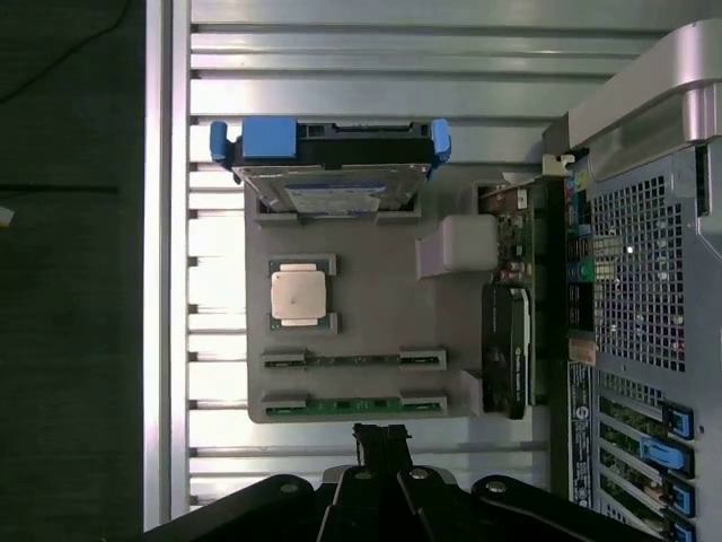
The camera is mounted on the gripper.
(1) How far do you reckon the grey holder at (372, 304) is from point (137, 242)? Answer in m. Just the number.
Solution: 1.056
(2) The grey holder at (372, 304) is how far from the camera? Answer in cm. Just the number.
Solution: 36.7
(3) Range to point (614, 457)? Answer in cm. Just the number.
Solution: 32.9
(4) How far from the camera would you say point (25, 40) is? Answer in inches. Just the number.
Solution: 48.9
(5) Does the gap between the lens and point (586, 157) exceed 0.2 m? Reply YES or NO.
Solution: YES.
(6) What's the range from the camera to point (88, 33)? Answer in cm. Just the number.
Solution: 124.5
